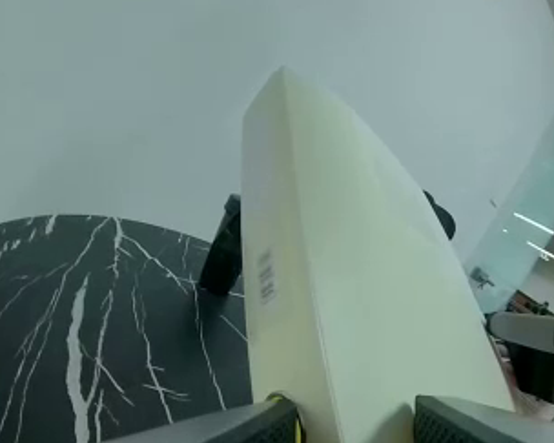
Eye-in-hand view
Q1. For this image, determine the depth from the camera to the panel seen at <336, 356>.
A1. 3.3 in

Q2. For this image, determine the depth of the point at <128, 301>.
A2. 16.9 in

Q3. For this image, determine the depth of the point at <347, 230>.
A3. 4.6 in

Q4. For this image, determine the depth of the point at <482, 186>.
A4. 50.4 in

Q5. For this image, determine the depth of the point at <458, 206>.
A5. 50.1 in

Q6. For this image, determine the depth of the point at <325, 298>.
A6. 3.7 in

